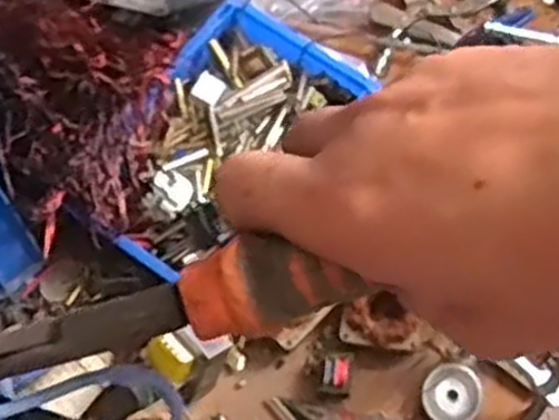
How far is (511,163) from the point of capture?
0.17 meters

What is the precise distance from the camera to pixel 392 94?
20.5 cm

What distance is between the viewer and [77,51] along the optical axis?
34.51 inches

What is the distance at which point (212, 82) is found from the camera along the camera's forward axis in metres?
0.98

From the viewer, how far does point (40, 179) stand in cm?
86.2

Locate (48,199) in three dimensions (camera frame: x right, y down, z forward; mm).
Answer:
(-218, -11, 885)

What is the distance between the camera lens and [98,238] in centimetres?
89.2

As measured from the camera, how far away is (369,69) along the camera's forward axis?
1.01 meters

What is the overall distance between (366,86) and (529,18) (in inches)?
10.44

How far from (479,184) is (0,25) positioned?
81.0 cm

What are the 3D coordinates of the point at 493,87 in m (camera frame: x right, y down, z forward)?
(0.048, -0.028, 0.190)

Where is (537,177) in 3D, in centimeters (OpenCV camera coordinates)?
(5.2, -0.7, 17.1)

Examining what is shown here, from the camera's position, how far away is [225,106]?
0.96 m

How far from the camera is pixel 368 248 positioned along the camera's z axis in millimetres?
194
